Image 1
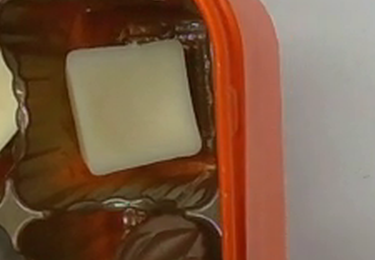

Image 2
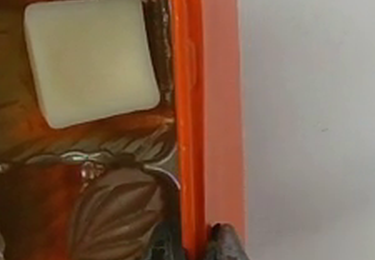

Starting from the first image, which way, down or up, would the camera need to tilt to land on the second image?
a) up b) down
b)

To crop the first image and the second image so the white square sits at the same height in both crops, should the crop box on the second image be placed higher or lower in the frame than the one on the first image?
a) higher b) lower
a)

